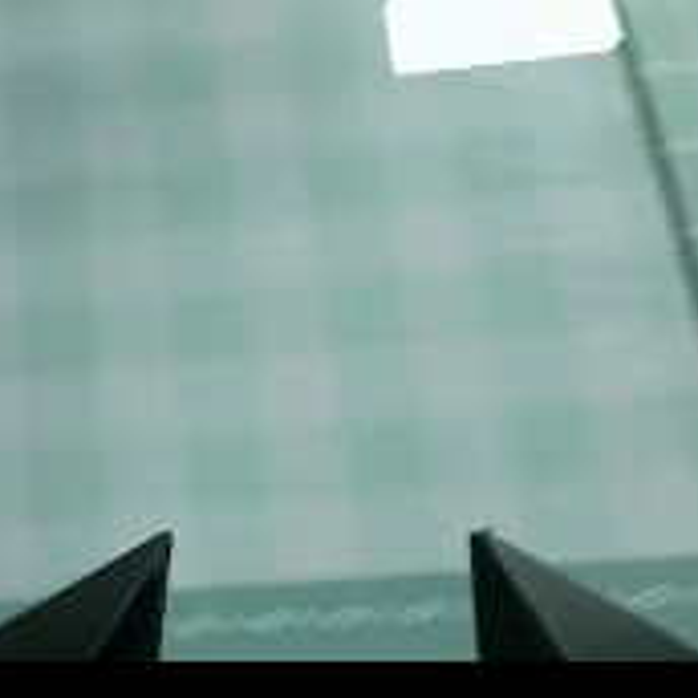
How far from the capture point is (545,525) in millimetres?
458

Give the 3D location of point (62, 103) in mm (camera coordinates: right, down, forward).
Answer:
(-169, -145, 548)

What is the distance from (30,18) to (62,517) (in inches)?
11.94

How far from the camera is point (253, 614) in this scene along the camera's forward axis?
0.44m

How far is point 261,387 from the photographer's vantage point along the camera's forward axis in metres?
0.48

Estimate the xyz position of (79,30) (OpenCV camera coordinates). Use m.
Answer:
(-0.161, -0.190, 0.553)

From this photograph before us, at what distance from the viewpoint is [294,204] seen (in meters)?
0.52

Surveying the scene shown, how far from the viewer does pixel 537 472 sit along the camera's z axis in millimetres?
467

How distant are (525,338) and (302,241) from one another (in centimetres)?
13.2

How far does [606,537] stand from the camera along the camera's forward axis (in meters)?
0.46

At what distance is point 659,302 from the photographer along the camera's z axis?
1.620 feet

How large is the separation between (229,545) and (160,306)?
0.447 ft

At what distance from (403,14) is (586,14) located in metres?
0.10

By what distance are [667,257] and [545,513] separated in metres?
0.15

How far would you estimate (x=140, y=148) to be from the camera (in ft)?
1.77

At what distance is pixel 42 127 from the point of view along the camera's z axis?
540 mm

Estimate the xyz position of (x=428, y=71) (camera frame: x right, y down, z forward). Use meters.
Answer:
(0.045, -0.159, 0.539)

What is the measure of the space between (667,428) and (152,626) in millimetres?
359
